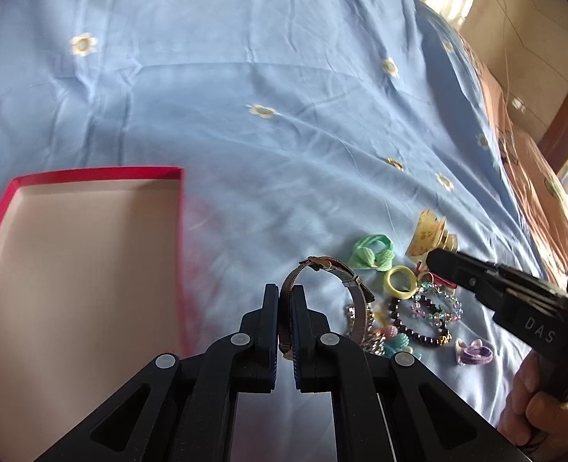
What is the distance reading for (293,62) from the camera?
0.355 metres

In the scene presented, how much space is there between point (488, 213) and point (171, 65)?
0.688m

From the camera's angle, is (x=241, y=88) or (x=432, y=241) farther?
(x=241, y=88)

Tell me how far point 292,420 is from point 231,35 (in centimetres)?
49.6

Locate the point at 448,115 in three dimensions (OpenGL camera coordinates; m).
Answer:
(0.423, 0.296, -0.466)

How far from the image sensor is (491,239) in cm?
28.6

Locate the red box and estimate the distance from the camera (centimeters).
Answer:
[97, 176], 17.6 centimeters

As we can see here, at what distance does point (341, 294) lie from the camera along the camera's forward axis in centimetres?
19.4

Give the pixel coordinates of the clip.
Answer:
(430, 233)

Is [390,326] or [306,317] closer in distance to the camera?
[306,317]

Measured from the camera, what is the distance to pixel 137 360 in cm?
12.2

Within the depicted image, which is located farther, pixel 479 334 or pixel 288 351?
pixel 479 334

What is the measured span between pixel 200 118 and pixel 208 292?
0.737 feet

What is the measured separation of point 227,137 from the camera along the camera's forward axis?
0.265m

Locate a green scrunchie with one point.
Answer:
(372, 250)

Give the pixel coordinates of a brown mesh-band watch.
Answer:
(330, 274)

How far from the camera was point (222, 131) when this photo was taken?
270 millimetres

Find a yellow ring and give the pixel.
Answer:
(399, 282)

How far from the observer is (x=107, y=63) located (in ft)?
0.740

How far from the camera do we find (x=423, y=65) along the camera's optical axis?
450 mm

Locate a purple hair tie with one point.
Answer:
(475,351)

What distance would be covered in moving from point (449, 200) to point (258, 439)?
1.223 ft

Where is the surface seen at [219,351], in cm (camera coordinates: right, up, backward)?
(-2.1, -4.0, -7.2)
